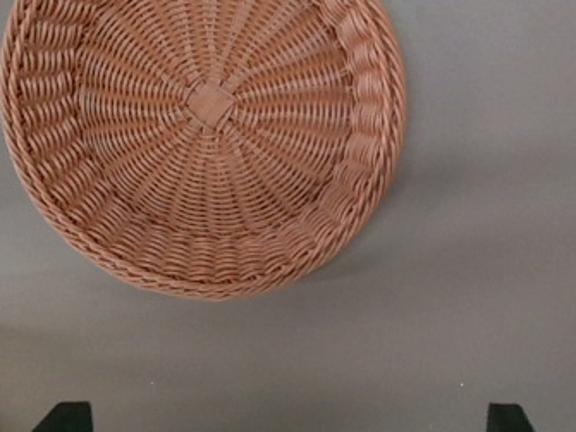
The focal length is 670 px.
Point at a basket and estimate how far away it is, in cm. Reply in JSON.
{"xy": [205, 80], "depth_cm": 51.8}
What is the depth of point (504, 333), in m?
0.573
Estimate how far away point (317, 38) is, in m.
0.507
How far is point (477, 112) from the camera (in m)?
0.528
